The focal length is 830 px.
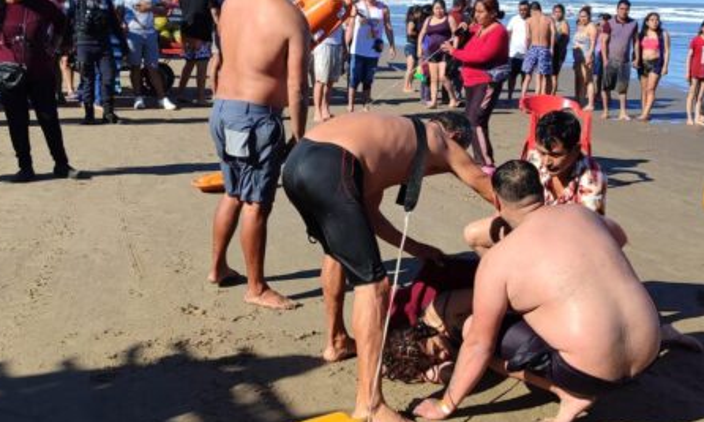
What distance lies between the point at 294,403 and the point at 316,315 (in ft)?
3.51

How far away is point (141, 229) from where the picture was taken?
240 inches

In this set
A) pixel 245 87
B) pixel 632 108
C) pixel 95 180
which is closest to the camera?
pixel 245 87

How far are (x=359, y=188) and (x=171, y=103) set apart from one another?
29.6ft

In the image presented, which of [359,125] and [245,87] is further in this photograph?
[245,87]

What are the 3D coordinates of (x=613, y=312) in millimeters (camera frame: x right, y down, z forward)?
(1024, 396, 3220)

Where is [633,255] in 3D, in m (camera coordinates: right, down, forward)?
(2.08, 0.33, 6.06)

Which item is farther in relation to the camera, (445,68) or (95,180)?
(445,68)

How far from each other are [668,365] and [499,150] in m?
5.95

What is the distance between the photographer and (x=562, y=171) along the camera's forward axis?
4132 mm

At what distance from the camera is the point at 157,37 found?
11612 millimetres

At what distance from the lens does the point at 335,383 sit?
3891mm

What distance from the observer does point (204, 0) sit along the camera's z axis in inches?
465

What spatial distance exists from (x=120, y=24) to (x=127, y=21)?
3.12 feet

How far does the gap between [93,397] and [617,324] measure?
226 centimetres

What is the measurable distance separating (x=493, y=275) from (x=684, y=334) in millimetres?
1868

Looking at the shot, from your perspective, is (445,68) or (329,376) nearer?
(329,376)

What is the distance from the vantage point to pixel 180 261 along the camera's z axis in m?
5.48

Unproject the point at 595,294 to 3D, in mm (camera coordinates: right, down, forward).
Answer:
(950, 326, 3203)

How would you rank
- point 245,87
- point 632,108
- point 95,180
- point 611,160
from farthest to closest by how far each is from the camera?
point 632,108 → point 611,160 → point 95,180 → point 245,87

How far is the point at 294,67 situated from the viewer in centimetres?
445

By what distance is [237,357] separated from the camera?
4123 millimetres

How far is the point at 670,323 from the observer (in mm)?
4821
